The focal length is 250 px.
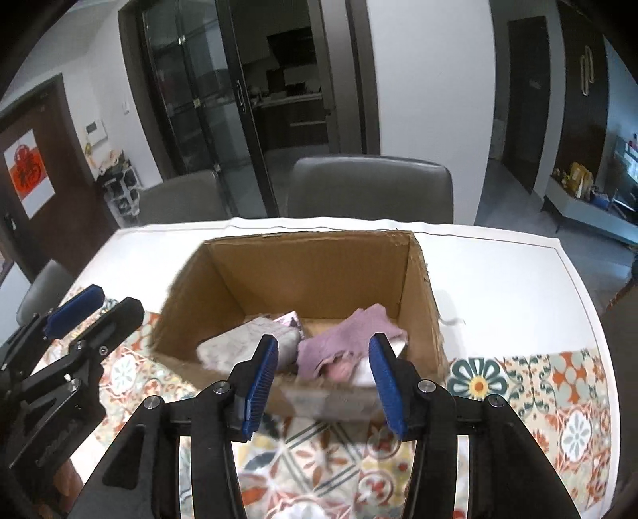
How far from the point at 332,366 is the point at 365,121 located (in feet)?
3.849

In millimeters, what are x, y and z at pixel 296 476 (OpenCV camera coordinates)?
(-28, 219, 200)

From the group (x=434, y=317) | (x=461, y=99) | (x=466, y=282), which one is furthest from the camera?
(x=461, y=99)

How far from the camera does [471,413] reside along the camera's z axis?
0.215ft

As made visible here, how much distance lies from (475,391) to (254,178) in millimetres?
1658

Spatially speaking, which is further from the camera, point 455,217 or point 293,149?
point 293,149

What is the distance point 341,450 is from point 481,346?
0.223 meters

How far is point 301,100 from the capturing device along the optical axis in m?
2.492

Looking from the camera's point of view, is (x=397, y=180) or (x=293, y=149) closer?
(x=397, y=180)

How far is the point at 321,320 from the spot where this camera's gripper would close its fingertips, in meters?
0.204

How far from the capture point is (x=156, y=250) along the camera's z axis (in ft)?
1.793

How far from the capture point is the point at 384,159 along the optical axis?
1.543 ft

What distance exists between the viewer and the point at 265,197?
1591 mm

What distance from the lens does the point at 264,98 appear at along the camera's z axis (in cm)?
271.2

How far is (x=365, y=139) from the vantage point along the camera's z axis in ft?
3.615

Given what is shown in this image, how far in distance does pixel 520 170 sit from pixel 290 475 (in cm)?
324.8

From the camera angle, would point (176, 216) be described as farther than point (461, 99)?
No

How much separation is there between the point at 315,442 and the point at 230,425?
0.215 m

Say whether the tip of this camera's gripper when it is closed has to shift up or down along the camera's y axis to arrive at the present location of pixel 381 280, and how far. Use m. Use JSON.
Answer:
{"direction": "up", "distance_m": 0.031}

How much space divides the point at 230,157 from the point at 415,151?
115.8 centimetres

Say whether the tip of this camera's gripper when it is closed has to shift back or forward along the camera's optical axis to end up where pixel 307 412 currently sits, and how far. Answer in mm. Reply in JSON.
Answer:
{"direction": "forward", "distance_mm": 82}

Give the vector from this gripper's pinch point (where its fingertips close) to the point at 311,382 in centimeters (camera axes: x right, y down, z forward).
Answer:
(-0.8, 2.8, 1.0)

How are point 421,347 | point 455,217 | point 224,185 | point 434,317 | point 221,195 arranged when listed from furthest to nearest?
point 224,185
point 455,217
point 221,195
point 421,347
point 434,317

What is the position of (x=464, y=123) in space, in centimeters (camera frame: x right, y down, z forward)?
(68.1, -72.4, 86.7)

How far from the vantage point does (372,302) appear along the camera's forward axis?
0.969 feet

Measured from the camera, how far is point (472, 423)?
6.3cm

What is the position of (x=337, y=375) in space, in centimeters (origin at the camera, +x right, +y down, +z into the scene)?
(1.2, 8.4, 19.4)
